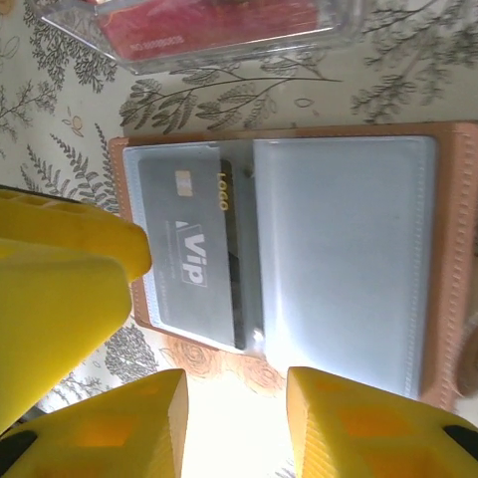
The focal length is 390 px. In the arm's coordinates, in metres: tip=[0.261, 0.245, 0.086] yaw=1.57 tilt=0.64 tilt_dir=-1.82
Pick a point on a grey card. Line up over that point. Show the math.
Grey card: at (185, 254)
Where the gripper would land: (335, 294)
Gap right in the image ≈ -0.070 m
Gap up in the image ≈ 0.003 m
Image right, in the arm's axes = (cos(yaw), sin(yaw)) = (cos(1.57), sin(1.57)) = (0.001, 1.000)
Image up, in the arm's axes = (-sin(yaw), cos(yaw)) = (-1.000, 0.001)
Move = gap right × image right + gap up × image up = -0.070 × (0.001, 1.000) + 0.003 × (-1.000, 0.001) = (-0.003, -0.070) m
New position = tip + move = (0.261, 0.245) + (-0.003, -0.070) = (0.258, 0.175) m
Length of the move = √((-0.003)² + (-0.070)²) = 0.070 m
Lined up already (within 0.02 m)? 0.070 ≥ 0.02, so no
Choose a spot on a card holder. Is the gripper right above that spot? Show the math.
Card holder: at (350, 259)
Where the gripper would land: (335, 294)
Gap right in the image ≈ 0.005 m
Gap up in the image ≈ 0.014 m
Image right, in the arm's axes = (cos(yaw), sin(yaw)) = (cos(1.57), sin(1.57)) = (0.001, 1.000)
Image up, in the arm's axes = (-sin(yaw), cos(yaw)) = (-1.000, 0.001)
Move = gap right × image right + gap up × image up = 0.005 × (0.001, 1.000) + 0.014 × (-1.000, 0.001) = (-0.014, 0.005) m
New position = tip + move = (0.261, 0.245) + (-0.014, 0.005) = (0.247, 0.250) m
Length of the move = √((-0.014)² + 0.005²) = 0.015 m
Lined up (within 0.02 m)? 0.015 < 0.02, so yes
